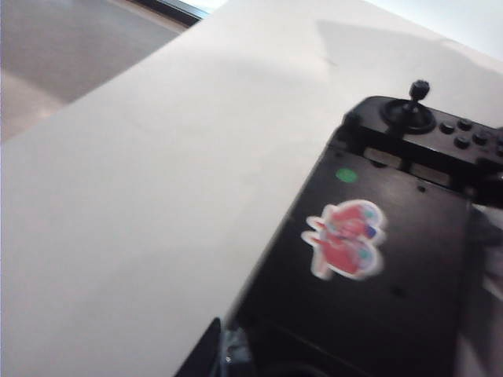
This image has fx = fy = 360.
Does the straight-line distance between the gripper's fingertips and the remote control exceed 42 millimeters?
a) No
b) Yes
b

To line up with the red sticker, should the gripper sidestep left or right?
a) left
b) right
b

